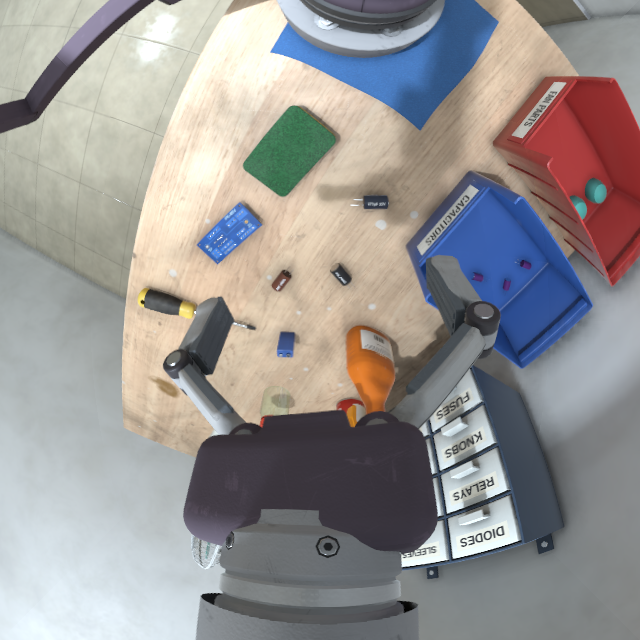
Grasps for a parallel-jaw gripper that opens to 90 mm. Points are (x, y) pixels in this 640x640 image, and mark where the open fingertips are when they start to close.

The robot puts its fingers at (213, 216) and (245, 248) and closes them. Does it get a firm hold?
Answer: Yes

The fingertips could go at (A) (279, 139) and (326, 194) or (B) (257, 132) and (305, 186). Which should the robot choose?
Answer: B

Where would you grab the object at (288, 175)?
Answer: [[261, 128], [318, 172]]

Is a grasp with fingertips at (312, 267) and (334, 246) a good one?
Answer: No

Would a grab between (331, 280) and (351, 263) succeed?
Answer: Yes

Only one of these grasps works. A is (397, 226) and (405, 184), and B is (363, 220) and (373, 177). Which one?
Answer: B

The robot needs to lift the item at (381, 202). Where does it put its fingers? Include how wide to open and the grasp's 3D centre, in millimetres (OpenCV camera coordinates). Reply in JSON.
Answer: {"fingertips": [[374, 214], [375, 185]], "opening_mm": 38, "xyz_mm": [69, -150, 341]}

